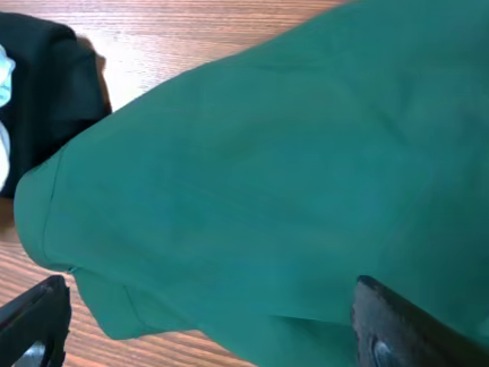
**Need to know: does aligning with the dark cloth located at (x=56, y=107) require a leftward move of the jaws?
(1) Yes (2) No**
1

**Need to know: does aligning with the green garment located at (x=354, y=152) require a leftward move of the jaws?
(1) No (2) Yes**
1

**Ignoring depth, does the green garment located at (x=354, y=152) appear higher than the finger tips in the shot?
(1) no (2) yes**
2

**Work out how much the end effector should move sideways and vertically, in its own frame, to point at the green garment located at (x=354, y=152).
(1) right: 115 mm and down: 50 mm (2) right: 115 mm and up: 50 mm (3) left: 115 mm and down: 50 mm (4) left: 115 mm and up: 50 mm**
1

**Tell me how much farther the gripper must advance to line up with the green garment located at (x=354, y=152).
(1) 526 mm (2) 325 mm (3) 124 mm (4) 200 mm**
4

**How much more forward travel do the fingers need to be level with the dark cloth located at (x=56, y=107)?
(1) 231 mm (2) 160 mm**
1

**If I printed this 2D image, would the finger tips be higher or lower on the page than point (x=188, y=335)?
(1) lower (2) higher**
2

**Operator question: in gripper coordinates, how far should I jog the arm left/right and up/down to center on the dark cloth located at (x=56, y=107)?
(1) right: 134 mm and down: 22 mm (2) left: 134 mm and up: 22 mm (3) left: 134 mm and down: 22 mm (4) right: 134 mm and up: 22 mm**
3

